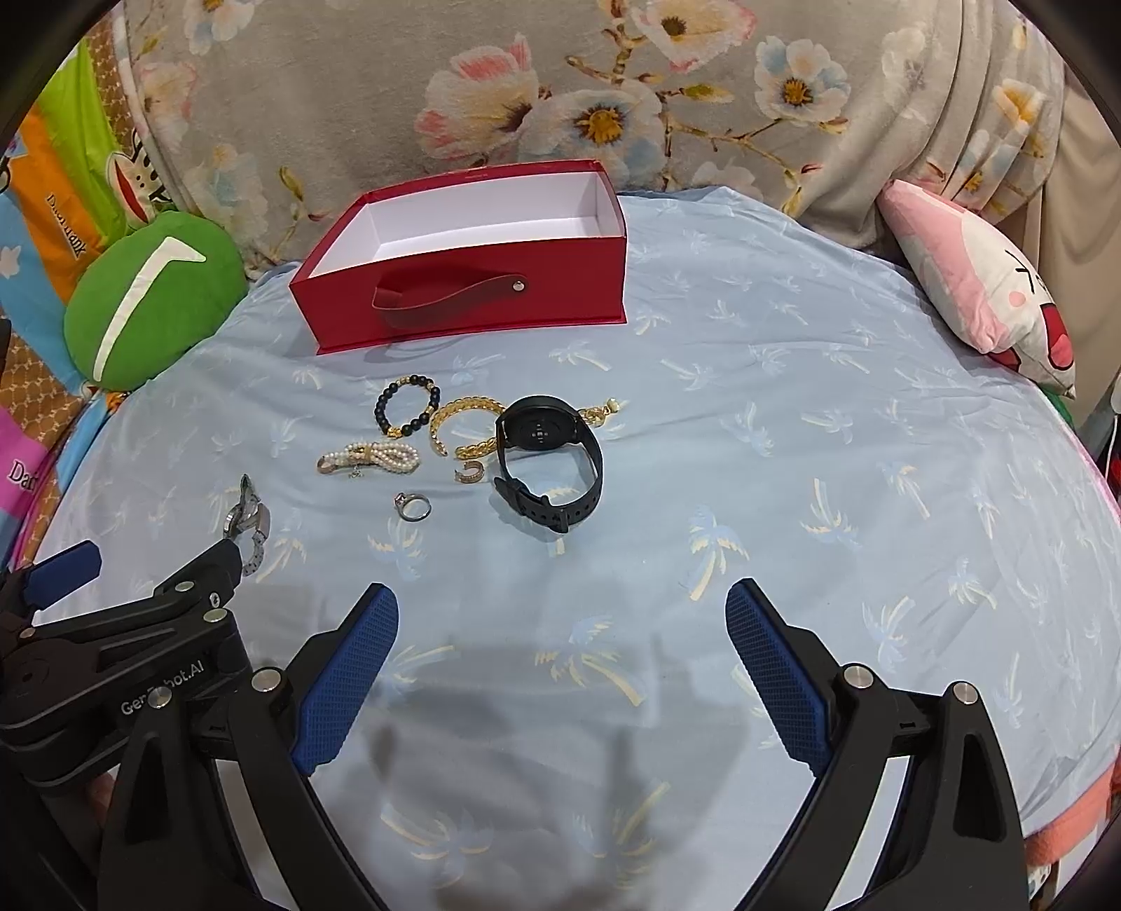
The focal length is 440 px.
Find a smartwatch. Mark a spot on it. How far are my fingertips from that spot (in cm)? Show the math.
Where the fingertips would meet: pixel (567, 590), depth ≈ 12.9 cm
Smartwatch: pixel (539, 422), depth ≈ 26.7 cm
Ahead = object depth − fingertip depth = 26.7 − 12.9 = 13.8 cm
Right of the fingertips ≈ -1.6 cm
Down from the fingertips ≈ -6.6 cm
Straight-line distance = √(ahead² + right² + down²) = √(13.8² + (-1.6)² + (-6.6)²) = 15.4 cm
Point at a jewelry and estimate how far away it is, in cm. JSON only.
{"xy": [422, 419], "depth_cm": 31.4}
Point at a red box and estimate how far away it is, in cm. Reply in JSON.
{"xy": [508, 244], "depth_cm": 32.9}
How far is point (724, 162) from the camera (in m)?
0.520
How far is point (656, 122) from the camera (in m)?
0.469
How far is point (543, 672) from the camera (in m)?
0.192
